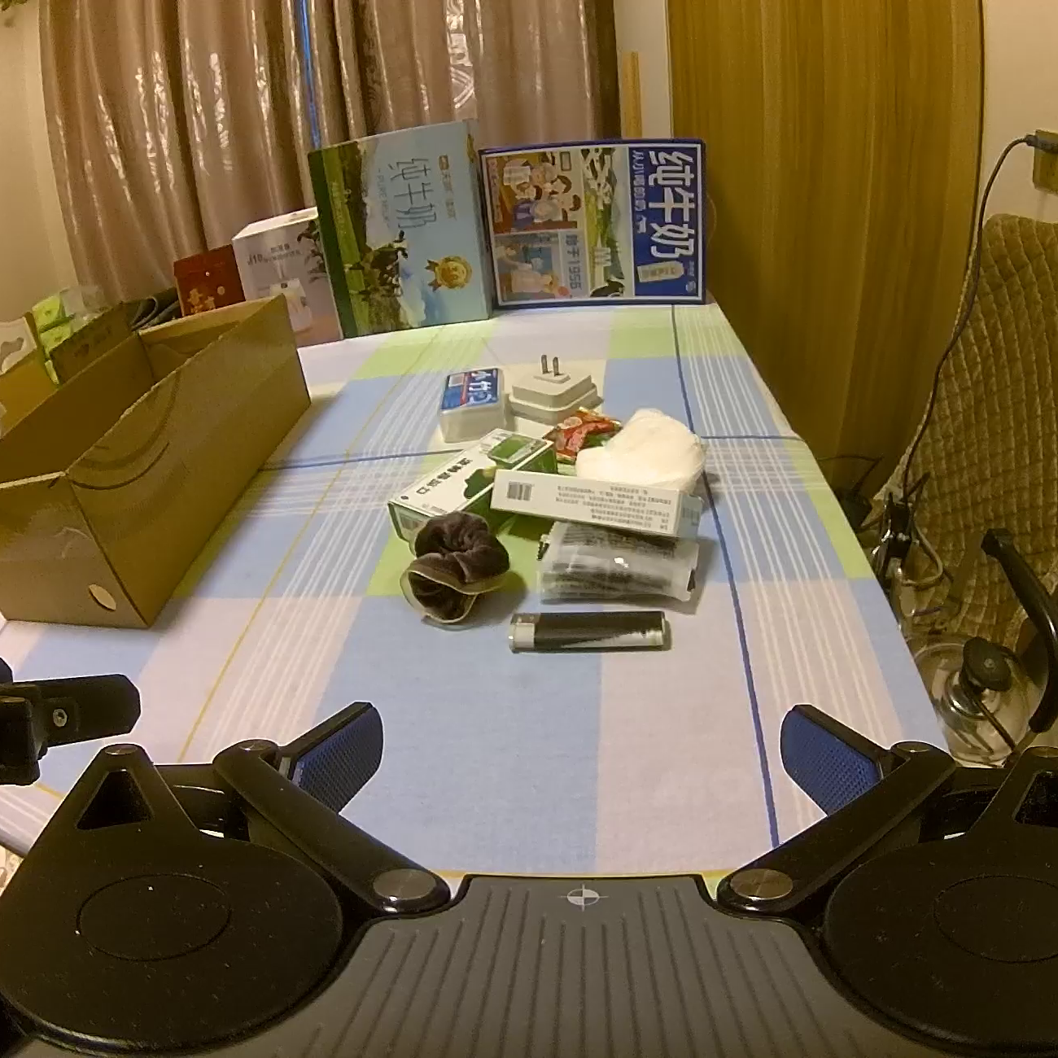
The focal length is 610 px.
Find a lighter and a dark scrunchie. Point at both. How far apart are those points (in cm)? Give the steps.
Lighter: pixel (588, 631), depth ≈ 31.7 cm
Dark scrunchie: pixel (454, 574), depth ≈ 32.2 cm
Gap in the image plane ≈ 7.8 cm
Depth gap = 32.2 - 31.7 = 0.5 cm
Distance = √(gap in the image plane² + depth gap²) = √(7.8² + 0.5²) = 7.8 cm
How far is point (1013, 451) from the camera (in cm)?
65.7
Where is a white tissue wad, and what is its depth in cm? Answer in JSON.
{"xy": [641, 461], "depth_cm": 40.6}
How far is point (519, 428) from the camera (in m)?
0.515
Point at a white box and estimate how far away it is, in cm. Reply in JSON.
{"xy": [592, 501], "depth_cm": 35.5}
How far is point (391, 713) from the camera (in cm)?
29.3
